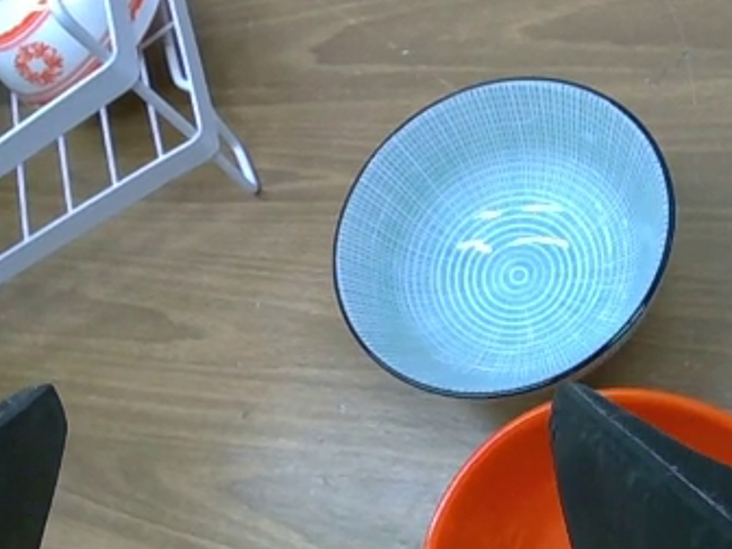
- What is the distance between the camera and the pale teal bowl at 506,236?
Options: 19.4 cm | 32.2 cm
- 32.2 cm
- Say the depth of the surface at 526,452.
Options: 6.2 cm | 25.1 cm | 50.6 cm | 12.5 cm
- 25.1 cm
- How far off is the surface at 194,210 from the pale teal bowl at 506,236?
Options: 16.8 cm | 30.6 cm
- 16.8 cm
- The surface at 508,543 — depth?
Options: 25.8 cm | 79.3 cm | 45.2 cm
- 25.8 cm
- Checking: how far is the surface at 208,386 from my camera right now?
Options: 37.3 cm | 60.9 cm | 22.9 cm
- 37.3 cm
